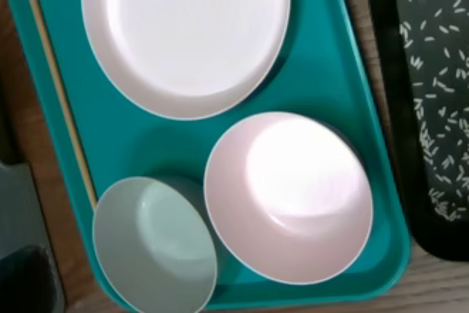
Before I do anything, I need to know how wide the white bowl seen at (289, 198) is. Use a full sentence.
The span of the white bowl seen at (289, 198) from edge to edge is 12.3 cm.
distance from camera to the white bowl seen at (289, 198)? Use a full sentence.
The white bowl seen at (289, 198) has a depth from the camera of 35.2 cm.
